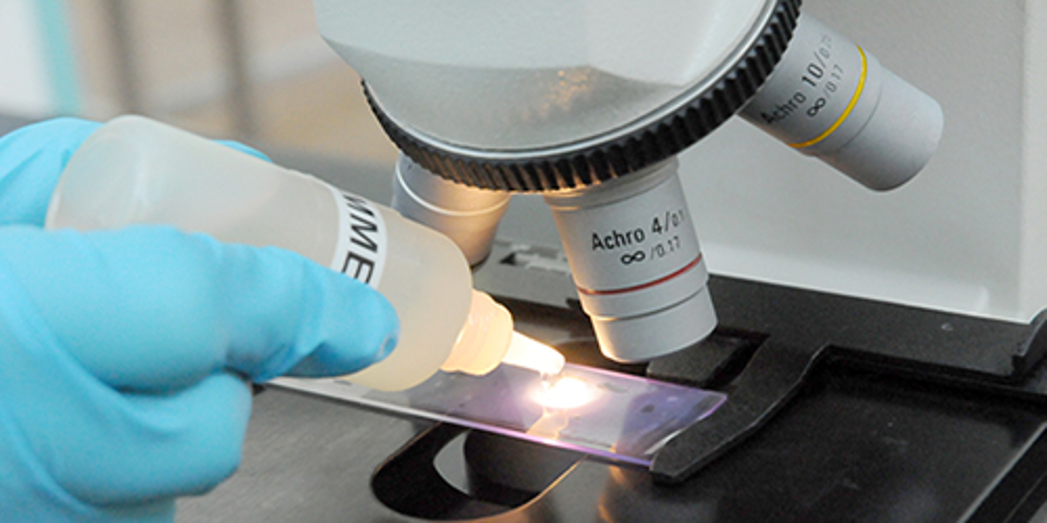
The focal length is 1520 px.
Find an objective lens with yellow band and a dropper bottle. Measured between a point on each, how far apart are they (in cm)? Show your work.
Objective lens with yellow band: at (847, 109), depth ~ 24.4 cm
Dropper bottle: at (306, 229), depth ~ 22.8 cm
Gap across the image ~ 8.7 cm
Depth gap = 24.4 - 22.8 = 1.6 cm
Total distance = sqrt(gap across the image**2 + depth gap**2) = sqrt(8.7**2 + 1.6**2) = 8.8 cm
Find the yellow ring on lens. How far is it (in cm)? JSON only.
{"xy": [847, 109], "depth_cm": 24.4}
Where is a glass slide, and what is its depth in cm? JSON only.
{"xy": [545, 406], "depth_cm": 28.3}
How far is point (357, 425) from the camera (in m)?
0.285
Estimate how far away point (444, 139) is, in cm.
22.0
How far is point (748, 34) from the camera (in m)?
0.214
